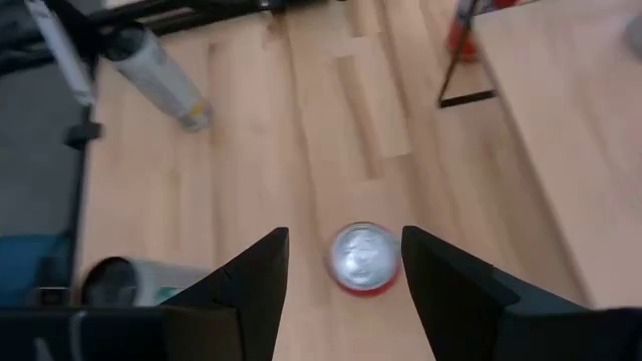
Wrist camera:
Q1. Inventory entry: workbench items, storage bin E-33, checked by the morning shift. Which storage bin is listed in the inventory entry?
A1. E-33

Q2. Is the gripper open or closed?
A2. The gripper is open.

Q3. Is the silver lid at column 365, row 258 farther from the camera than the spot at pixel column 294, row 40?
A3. no

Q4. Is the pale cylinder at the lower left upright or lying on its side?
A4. lying on its side

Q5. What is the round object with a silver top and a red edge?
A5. a can, seen from above

